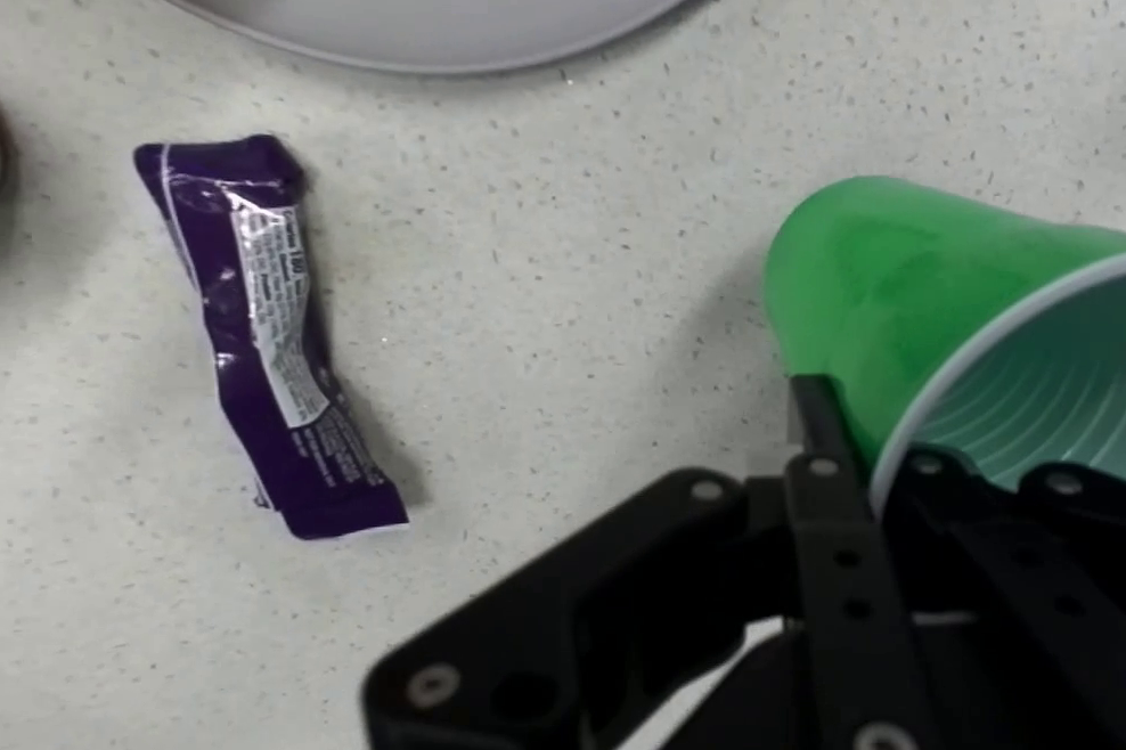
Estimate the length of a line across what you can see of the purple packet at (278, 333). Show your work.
Physical size: about 13.9 cm
Endpoints: (210, 143), (350, 533)
Size in the image = sqrt((350 - 210)^2 + (533 - 143)^2) = 414 px
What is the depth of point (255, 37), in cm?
23.1
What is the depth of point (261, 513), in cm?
32.3
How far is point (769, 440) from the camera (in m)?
0.341
